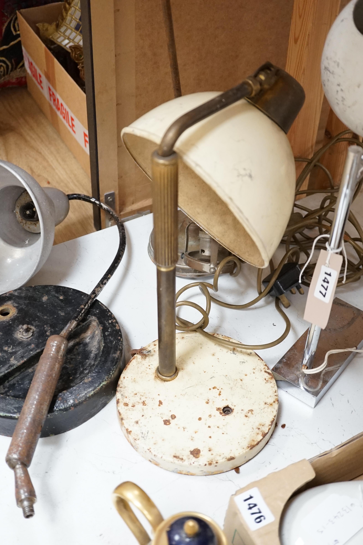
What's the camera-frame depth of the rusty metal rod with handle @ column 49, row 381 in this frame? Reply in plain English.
The rusty metal rod with handle @ column 49, row 381 sits about 76.6cm away.

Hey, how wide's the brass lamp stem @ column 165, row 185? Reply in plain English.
I'd put it at 2.4cm.

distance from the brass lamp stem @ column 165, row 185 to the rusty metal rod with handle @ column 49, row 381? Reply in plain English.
It's about 24.9cm.

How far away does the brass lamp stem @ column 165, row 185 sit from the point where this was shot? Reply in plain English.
About 63.7cm from the camera.

